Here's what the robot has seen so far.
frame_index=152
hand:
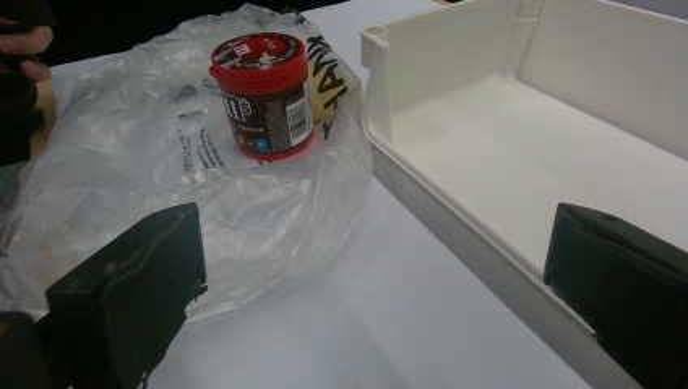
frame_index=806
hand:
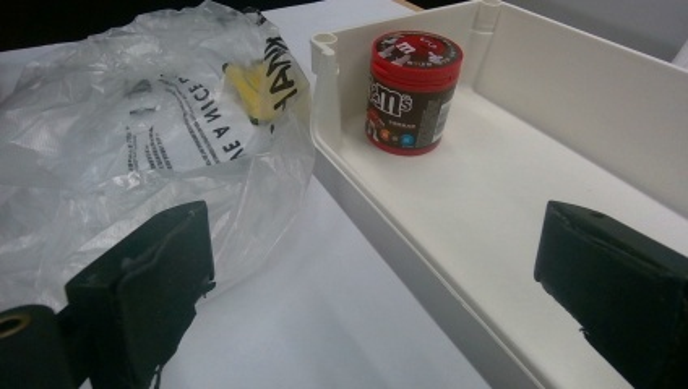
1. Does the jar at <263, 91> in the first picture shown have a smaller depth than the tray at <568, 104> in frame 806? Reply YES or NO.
YES.
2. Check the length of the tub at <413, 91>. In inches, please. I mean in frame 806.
3.6 inches.
